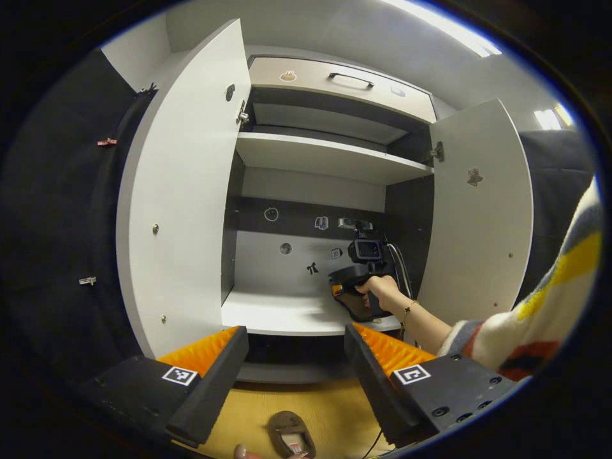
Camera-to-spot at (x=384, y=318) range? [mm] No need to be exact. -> About 475 millimetres.
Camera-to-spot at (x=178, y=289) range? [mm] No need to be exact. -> About 189 millimetres.
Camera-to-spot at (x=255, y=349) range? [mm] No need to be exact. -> About 517 millimetres.
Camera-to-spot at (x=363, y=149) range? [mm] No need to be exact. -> About 398 millimetres.
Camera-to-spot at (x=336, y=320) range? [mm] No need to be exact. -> About 469 millimetres.
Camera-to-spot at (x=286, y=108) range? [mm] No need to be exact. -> About 479 millimetres.
